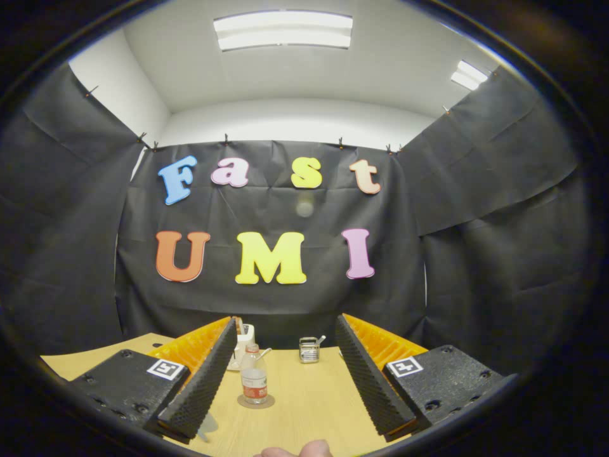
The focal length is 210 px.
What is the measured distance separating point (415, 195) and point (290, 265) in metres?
0.942

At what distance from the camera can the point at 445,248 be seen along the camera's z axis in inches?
37.86

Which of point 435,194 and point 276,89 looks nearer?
point 435,194

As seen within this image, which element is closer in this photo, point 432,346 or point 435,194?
point 432,346

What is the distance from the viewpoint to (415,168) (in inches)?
48.50

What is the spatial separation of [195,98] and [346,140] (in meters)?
1.920

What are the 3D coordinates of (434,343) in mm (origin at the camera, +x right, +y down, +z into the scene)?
(765, 719, 823)

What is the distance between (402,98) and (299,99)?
1263 mm

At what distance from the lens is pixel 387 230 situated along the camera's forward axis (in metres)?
1.143

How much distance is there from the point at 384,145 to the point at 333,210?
2.930ft

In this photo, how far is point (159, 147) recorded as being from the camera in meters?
1.270

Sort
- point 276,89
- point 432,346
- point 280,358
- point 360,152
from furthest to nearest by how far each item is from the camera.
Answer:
point 276,89
point 360,152
point 432,346
point 280,358

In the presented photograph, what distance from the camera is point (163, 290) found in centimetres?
87.7

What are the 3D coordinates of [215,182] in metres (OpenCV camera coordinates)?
(-0.539, -0.330, 1.166)

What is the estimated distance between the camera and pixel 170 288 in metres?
0.889

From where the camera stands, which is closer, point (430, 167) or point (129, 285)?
point (129, 285)

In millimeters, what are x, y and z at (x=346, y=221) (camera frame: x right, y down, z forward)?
(231, -43, 1138)

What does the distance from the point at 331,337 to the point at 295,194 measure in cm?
90.7

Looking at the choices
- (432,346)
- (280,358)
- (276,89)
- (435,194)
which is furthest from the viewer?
(276,89)

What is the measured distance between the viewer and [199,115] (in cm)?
181.8

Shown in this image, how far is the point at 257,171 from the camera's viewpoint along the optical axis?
1225mm

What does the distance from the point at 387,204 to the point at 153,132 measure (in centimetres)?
244.3

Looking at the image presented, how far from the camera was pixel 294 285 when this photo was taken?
0.969 meters
